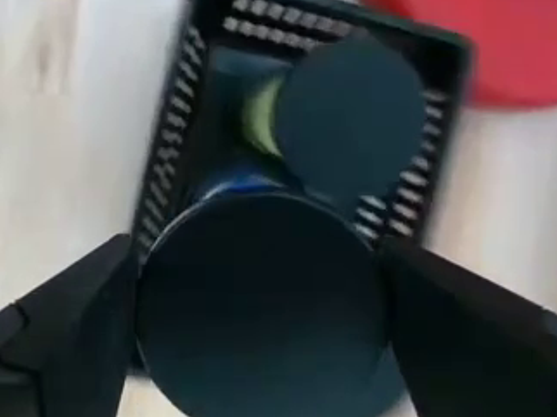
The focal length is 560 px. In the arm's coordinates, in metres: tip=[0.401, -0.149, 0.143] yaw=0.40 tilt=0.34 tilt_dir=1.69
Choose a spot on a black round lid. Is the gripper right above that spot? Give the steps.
Black round lid: at (256, 315)
Where the gripper would land: (261, 260)
Gap right in the image ≈ -0.003 m
Gap up in the image ≈ -0.007 m
Image right, in the arm's axes = (cos(yaw), sin(yaw)) = (cos(0.40), sin(0.40)) = (0.921, 0.389)
Image up, in the arm's axes = (-sin(yaw), cos(yaw)) = (-0.389, 0.921)
Move = gap right × image right + gap up × image up = -0.003 × (0.921, 0.389) + (-0.007) × (-0.389, 0.921) = (0.000, -0.008) m
Goal = tip + move = (0.401, -0.149) + (0.000, -0.008) = (0.401, -0.157) m
Length of the move = √(0.000² + (-0.008)²) = 0.008 m
Lined up (within 0.02 m)? 0.008 < 0.02, so yes
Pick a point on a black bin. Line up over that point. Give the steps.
Black bin: at (170, 146)
Where the gripper would land: (261, 260)
Gap right in the image ≈ -0.013 m
Gap up in the image ≈ 0.023 m
Image right, in the arm's axes = (cos(yaw), sin(yaw)) = (cos(0.40), sin(0.40)) = (0.921, 0.389)
Image up, in the arm's axes = (-sin(yaw), cos(yaw)) = (-0.389, 0.921)
Move = gap right × image right + gap up × image up = -0.013 × (0.921, 0.389) + 0.023 × (-0.389, 0.921) = (-0.021, 0.016) m
Goal = tip + move = (0.401, -0.149) + (-0.021, 0.016) = (0.380, -0.133) m
Length of the move = √((-0.021)² + 0.016²) = 0.026 m
Already lined up (within 0.02 m)? 0.026 ≥ 0.02, so no
